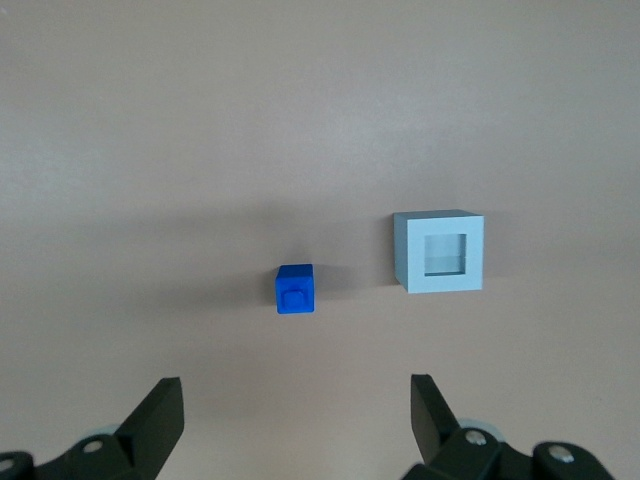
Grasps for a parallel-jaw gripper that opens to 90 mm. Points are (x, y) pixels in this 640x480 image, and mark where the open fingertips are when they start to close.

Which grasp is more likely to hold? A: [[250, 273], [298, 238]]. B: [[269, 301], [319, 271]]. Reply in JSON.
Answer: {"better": "B", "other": "misses"}

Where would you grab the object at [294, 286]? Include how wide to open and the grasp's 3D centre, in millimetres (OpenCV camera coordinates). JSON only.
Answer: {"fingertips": [[269, 291], [322, 287]], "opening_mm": 67, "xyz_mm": [-37, 63, 492]}

